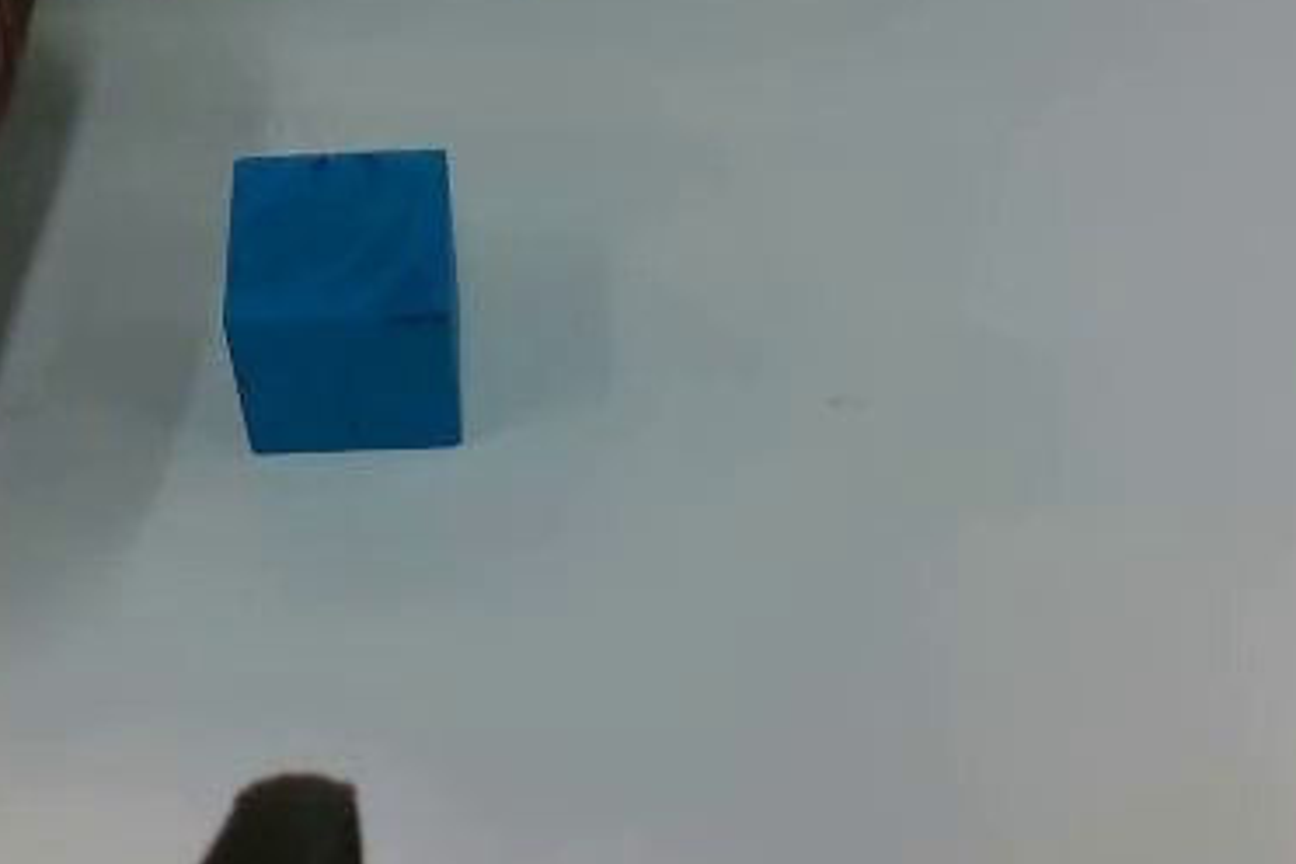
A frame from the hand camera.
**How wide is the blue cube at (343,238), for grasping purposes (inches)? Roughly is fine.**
2 in

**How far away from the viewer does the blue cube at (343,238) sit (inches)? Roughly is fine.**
About 18 in.

